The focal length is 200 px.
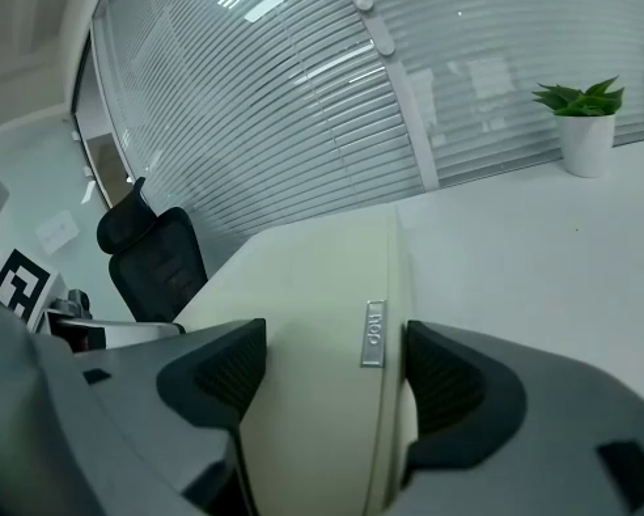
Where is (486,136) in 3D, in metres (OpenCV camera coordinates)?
(0.299, -0.212, 0.247)

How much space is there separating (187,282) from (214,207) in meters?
0.247

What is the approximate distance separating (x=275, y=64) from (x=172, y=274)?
2.031ft

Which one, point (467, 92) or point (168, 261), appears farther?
point (168, 261)

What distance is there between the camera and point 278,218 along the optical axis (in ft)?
1.742

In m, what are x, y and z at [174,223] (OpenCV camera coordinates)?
(-0.402, -0.082, 0.470)

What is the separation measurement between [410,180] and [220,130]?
48.6 cm

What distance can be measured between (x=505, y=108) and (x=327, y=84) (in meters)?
0.340

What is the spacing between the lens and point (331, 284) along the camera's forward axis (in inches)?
4.71

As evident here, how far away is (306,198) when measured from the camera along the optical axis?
0.463 meters

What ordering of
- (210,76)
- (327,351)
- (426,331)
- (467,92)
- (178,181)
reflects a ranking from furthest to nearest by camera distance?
(178,181)
(210,76)
(467,92)
(327,351)
(426,331)

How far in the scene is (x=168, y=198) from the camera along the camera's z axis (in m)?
0.653

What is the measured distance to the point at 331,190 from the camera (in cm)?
43.0

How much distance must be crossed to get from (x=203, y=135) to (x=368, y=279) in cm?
60.2

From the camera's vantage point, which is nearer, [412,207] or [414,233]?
[414,233]

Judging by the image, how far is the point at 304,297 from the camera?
0.398 feet

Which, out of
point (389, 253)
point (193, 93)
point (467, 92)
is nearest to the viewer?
point (389, 253)

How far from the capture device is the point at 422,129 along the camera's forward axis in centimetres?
27.9

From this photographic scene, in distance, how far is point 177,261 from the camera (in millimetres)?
511

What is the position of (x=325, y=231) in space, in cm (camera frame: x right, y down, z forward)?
(0.3, -2.2, 15.8)

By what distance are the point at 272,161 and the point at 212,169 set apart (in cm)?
21.8

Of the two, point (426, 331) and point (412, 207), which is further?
point (412, 207)

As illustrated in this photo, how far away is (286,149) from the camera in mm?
404
